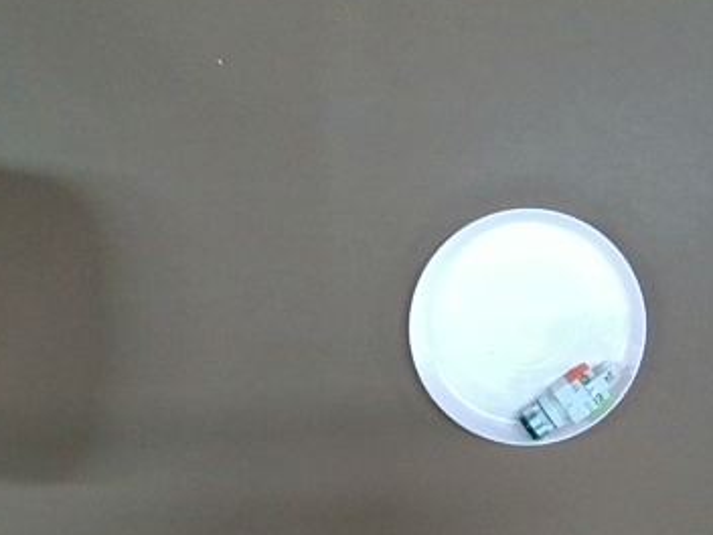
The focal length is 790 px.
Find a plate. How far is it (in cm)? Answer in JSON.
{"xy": [527, 298], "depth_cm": 62.1}
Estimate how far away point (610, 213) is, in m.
0.615
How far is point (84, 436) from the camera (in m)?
0.643
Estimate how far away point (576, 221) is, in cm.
60.1
